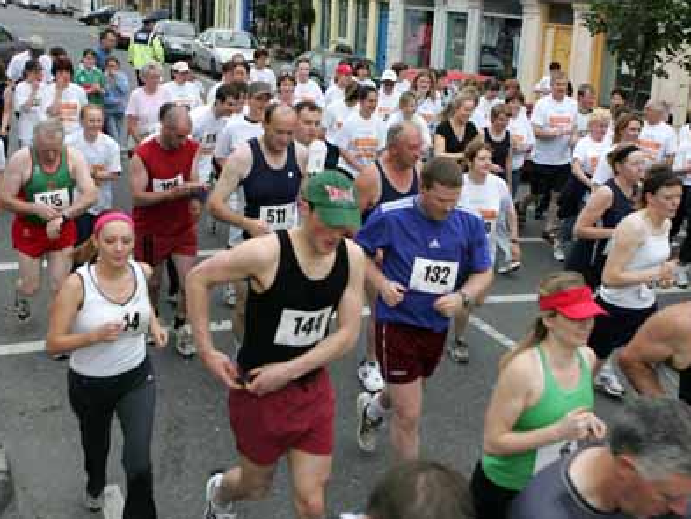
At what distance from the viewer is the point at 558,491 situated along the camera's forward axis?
9.10ft

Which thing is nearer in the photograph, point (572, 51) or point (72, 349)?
point (72, 349)

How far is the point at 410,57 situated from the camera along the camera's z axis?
40.2m

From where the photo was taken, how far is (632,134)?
945cm

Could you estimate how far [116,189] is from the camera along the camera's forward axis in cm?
1375

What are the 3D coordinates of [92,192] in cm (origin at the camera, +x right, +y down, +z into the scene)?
(-194, -51, 739)

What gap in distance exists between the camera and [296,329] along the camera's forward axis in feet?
13.7

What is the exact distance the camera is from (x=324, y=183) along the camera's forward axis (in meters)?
3.96

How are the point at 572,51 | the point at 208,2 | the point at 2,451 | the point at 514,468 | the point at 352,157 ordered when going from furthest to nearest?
the point at 208,2
the point at 572,51
the point at 352,157
the point at 2,451
the point at 514,468

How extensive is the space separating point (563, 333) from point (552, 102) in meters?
9.16

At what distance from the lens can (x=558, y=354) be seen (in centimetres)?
373

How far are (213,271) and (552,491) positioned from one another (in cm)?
192

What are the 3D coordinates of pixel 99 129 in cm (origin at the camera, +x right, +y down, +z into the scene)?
(-217, -115, 853)

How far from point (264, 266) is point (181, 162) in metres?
3.62

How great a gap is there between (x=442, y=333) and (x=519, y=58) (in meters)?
27.7

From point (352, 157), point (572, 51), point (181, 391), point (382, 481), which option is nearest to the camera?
point (382, 481)

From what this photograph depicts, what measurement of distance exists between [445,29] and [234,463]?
33.4 metres

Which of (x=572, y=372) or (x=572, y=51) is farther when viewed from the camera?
(x=572, y=51)

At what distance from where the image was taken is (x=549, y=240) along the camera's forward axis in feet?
40.1

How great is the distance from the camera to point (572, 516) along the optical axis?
2.72m

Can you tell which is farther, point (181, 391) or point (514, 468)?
point (181, 391)

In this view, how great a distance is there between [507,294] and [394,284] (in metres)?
4.82

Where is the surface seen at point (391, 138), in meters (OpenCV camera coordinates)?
(0.30, -0.79, 6.21)
